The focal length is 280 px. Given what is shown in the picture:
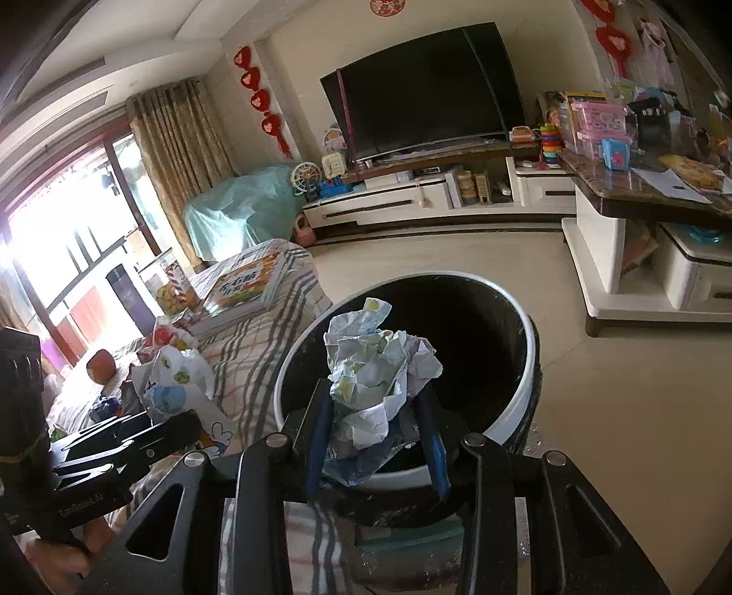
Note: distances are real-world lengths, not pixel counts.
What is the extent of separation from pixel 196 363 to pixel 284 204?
6.310 feet

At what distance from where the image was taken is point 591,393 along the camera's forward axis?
54.1 cm

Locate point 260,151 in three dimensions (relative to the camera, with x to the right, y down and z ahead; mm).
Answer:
(-1029, -1502, 2145)

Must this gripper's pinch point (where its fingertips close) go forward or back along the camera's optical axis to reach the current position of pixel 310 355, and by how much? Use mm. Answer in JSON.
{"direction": "forward", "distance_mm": 126}

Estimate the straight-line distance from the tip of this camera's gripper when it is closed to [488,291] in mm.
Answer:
137

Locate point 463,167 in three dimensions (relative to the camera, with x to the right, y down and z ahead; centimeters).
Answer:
(52.8, -84.6, 141.1)

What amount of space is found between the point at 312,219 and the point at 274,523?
84.75 inches

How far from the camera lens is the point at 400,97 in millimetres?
1290

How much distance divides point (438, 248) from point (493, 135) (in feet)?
2.444

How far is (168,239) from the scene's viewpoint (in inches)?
80.88

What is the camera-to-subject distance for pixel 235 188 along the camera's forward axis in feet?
6.491

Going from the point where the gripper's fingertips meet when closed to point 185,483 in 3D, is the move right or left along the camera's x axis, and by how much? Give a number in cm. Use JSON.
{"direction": "left", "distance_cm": 5.0}

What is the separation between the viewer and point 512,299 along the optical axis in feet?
0.613

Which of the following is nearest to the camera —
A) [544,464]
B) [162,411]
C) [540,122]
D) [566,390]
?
[544,464]

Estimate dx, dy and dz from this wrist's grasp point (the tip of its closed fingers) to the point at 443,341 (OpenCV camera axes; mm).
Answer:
(72, -8, 152)

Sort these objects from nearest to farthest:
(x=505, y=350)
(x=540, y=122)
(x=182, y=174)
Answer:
(x=505, y=350), (x=540, y=122), (x=182, y=174)

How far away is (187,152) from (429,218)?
7.467 ft

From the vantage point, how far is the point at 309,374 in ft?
0.816

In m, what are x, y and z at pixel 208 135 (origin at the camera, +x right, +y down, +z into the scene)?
(-1.600, -1.758, 2.017)

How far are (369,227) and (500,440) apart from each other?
183.3 centimetres

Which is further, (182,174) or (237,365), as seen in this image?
(182,174)

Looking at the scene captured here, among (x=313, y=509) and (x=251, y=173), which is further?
(x=251, y=173)

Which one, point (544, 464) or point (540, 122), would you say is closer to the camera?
point (544, 464)

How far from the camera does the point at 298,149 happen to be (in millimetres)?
1952

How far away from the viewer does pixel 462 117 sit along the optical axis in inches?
48.15

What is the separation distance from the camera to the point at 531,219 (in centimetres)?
127.4

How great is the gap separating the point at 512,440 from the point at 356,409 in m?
0.100
